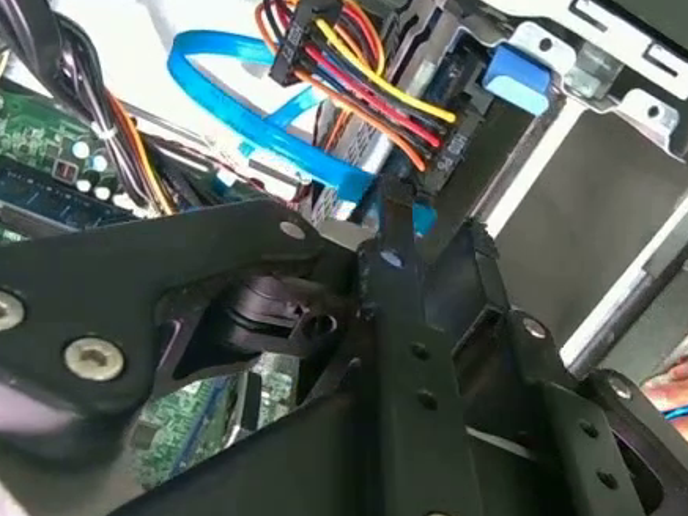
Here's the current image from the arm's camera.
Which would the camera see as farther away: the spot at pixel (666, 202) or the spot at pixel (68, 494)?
spot at pixel (666, 202)
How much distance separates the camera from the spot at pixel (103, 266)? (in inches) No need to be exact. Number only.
3
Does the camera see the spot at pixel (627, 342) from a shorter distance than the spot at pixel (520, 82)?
no
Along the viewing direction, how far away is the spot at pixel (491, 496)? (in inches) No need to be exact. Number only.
3
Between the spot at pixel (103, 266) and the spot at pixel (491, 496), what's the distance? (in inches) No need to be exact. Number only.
2
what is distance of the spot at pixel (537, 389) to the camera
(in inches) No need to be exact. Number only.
4
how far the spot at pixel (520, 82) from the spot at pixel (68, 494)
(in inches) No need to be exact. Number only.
5
